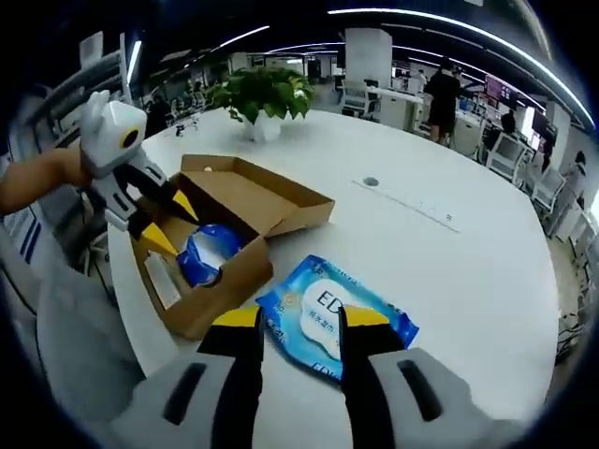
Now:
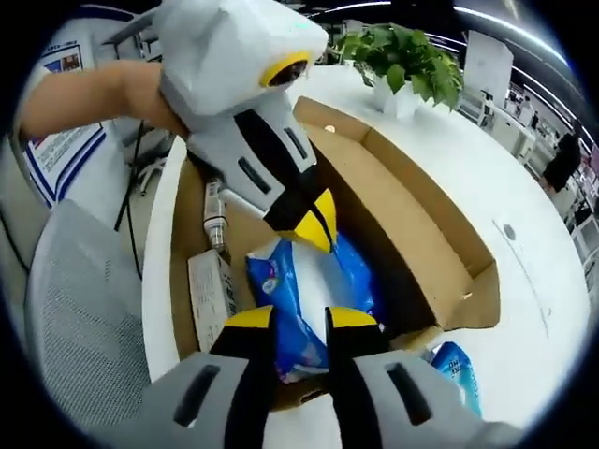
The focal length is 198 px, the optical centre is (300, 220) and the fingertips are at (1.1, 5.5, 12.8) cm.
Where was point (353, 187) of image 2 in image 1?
[213, 196]
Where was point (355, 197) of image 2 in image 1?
[215, 201]
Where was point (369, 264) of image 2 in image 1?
[234, 231]
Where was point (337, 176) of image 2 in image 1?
[206, 194]
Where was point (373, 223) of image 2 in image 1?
[225, 209]
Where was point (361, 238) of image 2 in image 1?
[228, 221]
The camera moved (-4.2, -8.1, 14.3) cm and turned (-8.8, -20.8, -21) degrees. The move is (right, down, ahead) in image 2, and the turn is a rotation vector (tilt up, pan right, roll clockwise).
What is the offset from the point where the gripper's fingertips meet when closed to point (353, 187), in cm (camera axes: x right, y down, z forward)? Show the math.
Match in image 1: (213, 196)
Lens distortion: too large to triangulate
Depth ≈ 16.1 cm
Right of the camera ≈ 4.5 cm
Down from the camera ≈ -2.8 cm
Offset = (right, down, depth) - fingertips = (4.5, -2.8, 16.1) - (1.1, 5.5, 12.8) = (3.4, -8.3, 3.3) cm
Between the fingers? no
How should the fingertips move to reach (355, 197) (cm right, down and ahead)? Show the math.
Match in image 1: (215, 201)
Lens distortion: too large to triangulate
Depth ≈ 15.6 cm
Right of the camera ≈ 4.5 cm
Down from the camera ≈ -1.9 cm
Offset = (right, down, depth) - fingertips = (4.5, -1.9, 15.6) - (1.1, 5.5, 12.8) = (3.4, -7.4, 2.8) cm
Between the fingers? no
